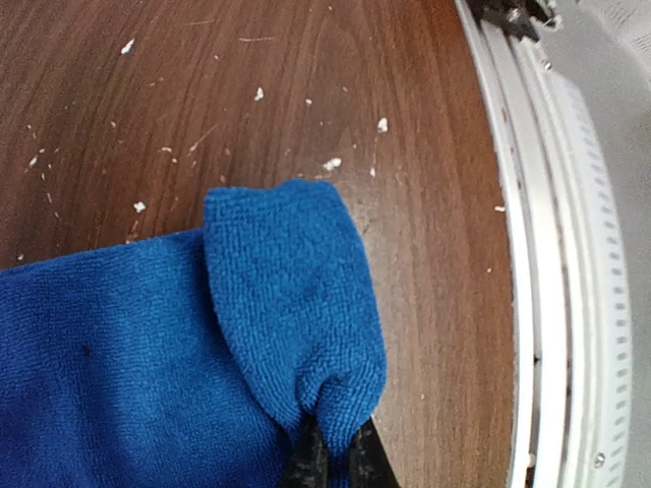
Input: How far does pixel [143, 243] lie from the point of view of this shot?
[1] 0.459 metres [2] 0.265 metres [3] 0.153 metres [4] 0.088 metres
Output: 4
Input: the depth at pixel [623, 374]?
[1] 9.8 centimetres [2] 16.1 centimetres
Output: 2
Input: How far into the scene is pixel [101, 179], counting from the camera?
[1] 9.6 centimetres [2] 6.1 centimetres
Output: 1
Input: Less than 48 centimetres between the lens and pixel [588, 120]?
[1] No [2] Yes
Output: 2
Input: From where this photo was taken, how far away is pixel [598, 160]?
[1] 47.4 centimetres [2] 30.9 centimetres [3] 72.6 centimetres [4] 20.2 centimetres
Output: 4
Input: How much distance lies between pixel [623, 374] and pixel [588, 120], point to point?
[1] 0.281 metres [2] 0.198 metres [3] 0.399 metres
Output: 2
